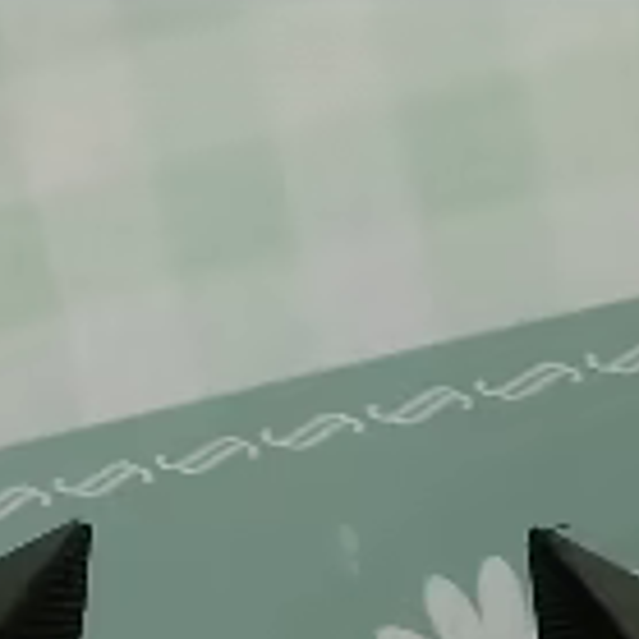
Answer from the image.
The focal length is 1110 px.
Compute the depth of the surface at (264, 452) in camera coordinates.
A. 23.3 in
B. 66.0 in
C. 13.9 in
D. 39.2 in
C. 13.9 in
How far would I have to move to get from the surface at (282, 121) to the surface at (636, 199) in a straight line?
A. 4.4 in
B. 8.3 in
A. 4.4 in
Depth reading at the surface at (282, 121)?
A. 13.8 in
B. 22.5 in
C. 36.6 in
D. 8.5 in
A. 13.8 in
does the surface at (636, 199) sit further than 7 in away from the lens
A. No
B. Yes
B. Yes
